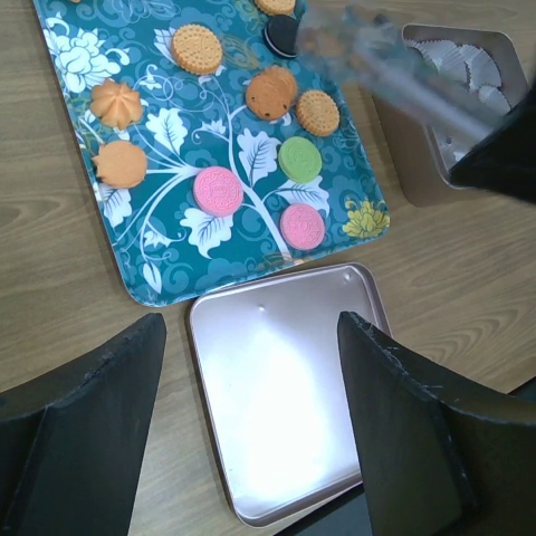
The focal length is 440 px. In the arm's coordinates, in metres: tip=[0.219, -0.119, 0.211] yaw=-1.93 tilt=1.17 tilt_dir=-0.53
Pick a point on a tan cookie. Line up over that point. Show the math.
Tan cookie: at (198, 50)
Where the gripper would land: (155, 359)
Offset right in the picture ~ 0.020 m
Offset up in the picture ~ 0.273 m
Picture right, in the arm's axes = (cos(yaw), sin(yaw)) = (cos(-1.93), sin(-1.93)) = (-0.352, -0.936)
Picture up, in the arm's axes = (-sin(yaw), cos(yaw)) = (0.936, -0.352)
Move = offset right * picture right + offset up * picture up = 0.020 * (-0.352, -0.936) + 0.273 * (0.936, -0.352) = (0.248, -0.115) m
New position = tip + move = (0.219, -0.119) + (0.248, -0.115) = (0.467, -0.234) m
Distance to move = sqrt(0.248**2 + (-0.115)**2) = 0.273 m
Lined up to begin with (within 0.02 m)? 0.273 >= 0.02, so no
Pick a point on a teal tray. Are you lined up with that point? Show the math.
Teal tray: at (175, 251)
Where the gripper would land: (155, 359)
Offset right in the picture ~ 0.012 m
Offset up in the picture ~ 0.086 m
Picture right, in the arm's axes = (cos(yaw), sin(yaw)) = (cos(-1.93), sin(-1.93)) = (-0.352, -0.936)
Picture up, in the arm's axes = (-sin(yaw), cos(yaw)) = (0.936, -0.352)
Move = offset right * picture right + offset up * picture up = 0.012 * (-0.352, -0.936) + 0.086 * (0.936, -0.352) = (0.076, -0.042) m
New position = tip + move = (0.219, -0.119) + (0.076, -0.042) = (0.295, -0.161) m
Distance to move = sqrt(0.076**2 + (-0.042)**2) = 0.087 m
Lined up (within 0.02 m)? 0.087 >= 0.02, so no
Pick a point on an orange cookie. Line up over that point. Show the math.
Orange cookie: at (121, 161)
Where the gripper would land: (155, 359)
Offset right in the picture ~ -0.037 m
Offset up in the picture ~ 0.150 m
Picture right, in the arm's axes = (cos(yaw), sin(yaw)) = (cos(-1.93), sin(-1.93)) = (-0.352, -0.936)
Picture up, in the arm's axes = (-sin(yaw), cos(yaw)) = (0.936, -0.352)
Move = offset right * picture right + offset up * picture up = -0.037 * (-0.352, -0.936) + 0.150 * (0.936, -0.352) = (0.153, -0.018) m
New position = tip + move = (0.219, -0.119) + (0.153, -0.018) = (0.372, -0.137) m
Distance to move = sqrt(0.153**2 + (-0.018)**2) = 0.154 m
Lined up to begin with (within 0.02 m)? 0.154 >= 0.02, so no
